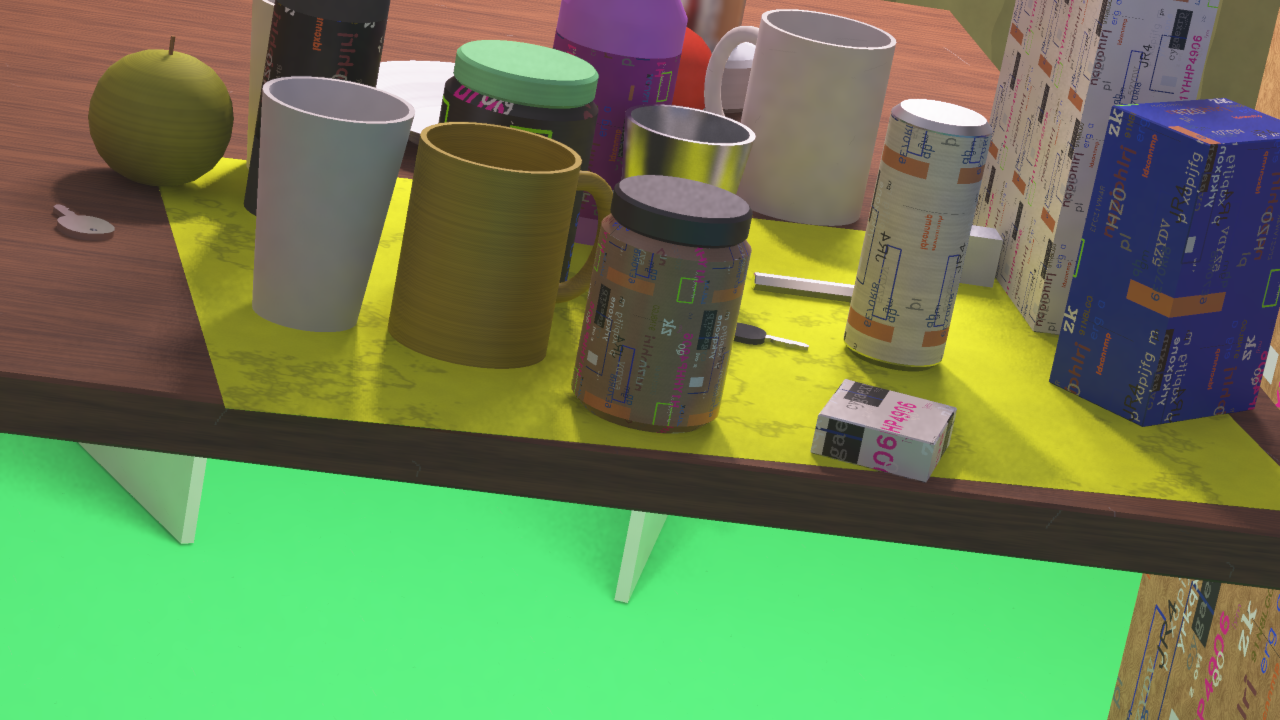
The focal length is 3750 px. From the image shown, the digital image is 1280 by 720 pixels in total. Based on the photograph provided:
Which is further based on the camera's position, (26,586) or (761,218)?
(26,586)

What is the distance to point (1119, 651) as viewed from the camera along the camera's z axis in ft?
12.860

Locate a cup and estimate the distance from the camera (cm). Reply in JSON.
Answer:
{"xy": [323, 197], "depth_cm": 180.6}

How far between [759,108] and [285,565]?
5.405 ft

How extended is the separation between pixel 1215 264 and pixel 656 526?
6.695 feet

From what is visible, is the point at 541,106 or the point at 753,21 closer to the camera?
the point at 541,106

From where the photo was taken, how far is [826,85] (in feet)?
7.062

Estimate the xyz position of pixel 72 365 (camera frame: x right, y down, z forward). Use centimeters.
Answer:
(-26.2, 0.3, 172.9)

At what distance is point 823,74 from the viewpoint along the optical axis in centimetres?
215.1

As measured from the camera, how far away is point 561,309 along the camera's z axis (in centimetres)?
194.1

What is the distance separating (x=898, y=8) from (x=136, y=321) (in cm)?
109.2

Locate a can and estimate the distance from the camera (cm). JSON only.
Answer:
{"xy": [917, 234], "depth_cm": 192.0}

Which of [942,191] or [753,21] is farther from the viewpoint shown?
[753,21]

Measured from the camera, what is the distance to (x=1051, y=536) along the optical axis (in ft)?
5.902

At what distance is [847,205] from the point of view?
218.8 cm

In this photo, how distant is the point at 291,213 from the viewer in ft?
5.946

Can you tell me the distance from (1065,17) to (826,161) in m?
0.177

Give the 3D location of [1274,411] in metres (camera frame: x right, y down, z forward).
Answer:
(0.338, 0.027, 2.000)

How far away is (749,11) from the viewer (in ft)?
8.781
